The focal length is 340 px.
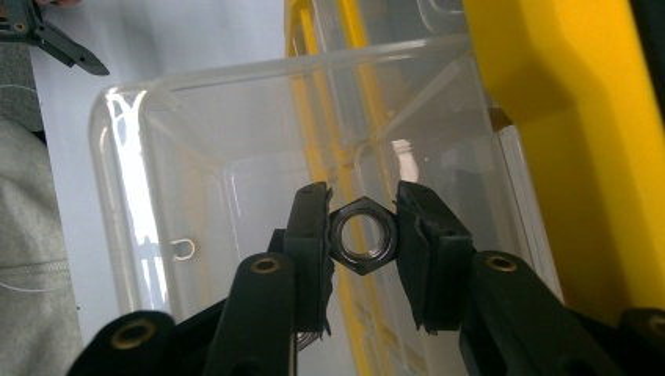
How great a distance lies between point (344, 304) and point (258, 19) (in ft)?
1.037

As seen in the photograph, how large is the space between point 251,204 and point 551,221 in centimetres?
31.0

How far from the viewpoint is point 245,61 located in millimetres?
363

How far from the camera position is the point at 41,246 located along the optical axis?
1.128 ft

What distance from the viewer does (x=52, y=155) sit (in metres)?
0.325

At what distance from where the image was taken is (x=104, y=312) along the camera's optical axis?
31.9 cm

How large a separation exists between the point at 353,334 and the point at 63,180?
32.0 cm

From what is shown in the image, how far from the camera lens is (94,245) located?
32.3 centimetres

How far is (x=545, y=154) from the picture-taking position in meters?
0.062

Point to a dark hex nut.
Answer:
(361, 263)

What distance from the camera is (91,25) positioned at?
342 millimetres

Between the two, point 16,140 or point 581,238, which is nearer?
point 581,238

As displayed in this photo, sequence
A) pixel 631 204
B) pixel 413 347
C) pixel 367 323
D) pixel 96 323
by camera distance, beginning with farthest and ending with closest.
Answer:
pixel 96 323 > pixel 367 323 > pixel 413 347 > pixel 631 204

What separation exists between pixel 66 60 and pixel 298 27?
16.3cm

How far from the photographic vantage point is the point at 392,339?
0.720ft

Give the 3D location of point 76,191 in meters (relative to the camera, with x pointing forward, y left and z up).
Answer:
(0.325, 0.246, -0.004)

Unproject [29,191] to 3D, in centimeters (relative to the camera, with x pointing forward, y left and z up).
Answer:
(35.4, 31.7, -0.4)

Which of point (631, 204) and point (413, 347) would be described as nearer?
point (631, 204)
